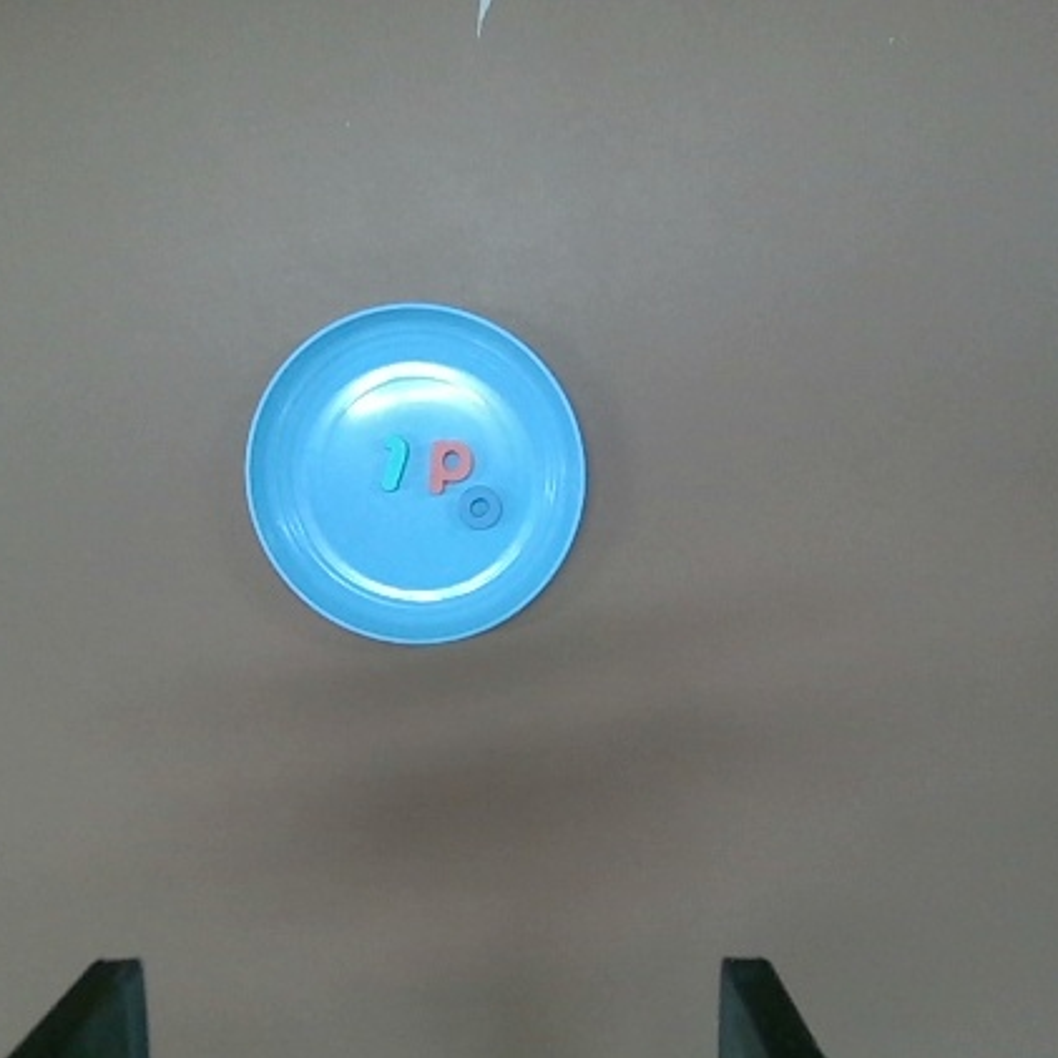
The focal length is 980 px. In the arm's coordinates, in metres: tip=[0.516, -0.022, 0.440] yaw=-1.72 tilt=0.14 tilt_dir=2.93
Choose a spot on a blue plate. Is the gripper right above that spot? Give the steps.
Blue plate: pixel (415, 461)
Going straight down, the gripper lands at: (487, 547)
Offset right in the image ~ -0.041 m
Offset up in the image ~ 0.053 m
Image right, in the arm's axes = (cos(yaw), sin(yaw)) = (cos(-1.72), sin(-1.72)) = (-0.149, -0.989)
Image up, in the arm's axes = (-sin(yaw), cos(yaw)) = (0.989, -0.149)
Move = offset right * image right + offset up * image up = -0.041 * (-0.149, -0.989) + 0.053 * (0.989, -0.149) = (0.059, 0.033) m
New position = tip + move = (0.516, -0.022) + (0.059, 0.033) = (0.575, 0.011) m
Distance to move = sqrt(0.059**2 + 0.033**2) = 0.068 m
Lined up (within 0.02 m)? 0.068 >= 0.02, so no
